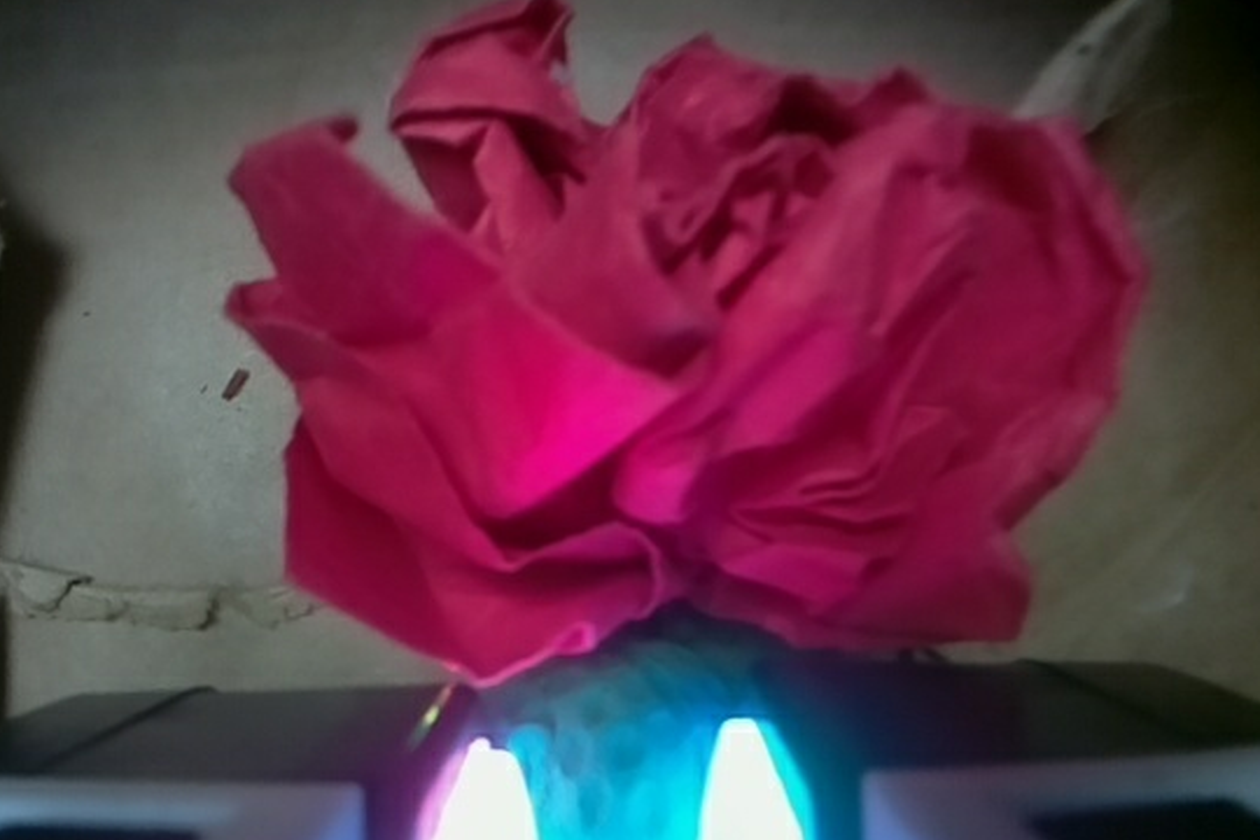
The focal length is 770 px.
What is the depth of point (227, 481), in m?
0.08
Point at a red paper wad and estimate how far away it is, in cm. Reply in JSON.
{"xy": [687, 334], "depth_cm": 3.7}
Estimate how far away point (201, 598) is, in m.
0.08
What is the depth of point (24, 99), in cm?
8.4
